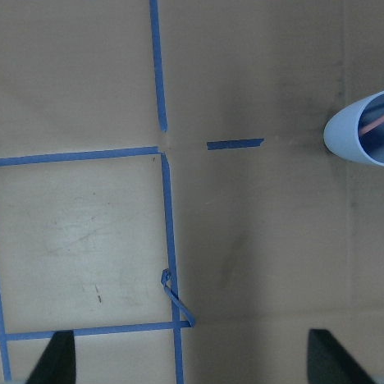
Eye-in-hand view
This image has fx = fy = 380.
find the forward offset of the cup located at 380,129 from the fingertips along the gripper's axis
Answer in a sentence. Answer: In the pointing direction, the distance still to close between the jaws and the cup located at 380,129 is 30.9cm.
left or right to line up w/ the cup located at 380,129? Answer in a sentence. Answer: To reach the cup located at 380,129, the hand has to go right.
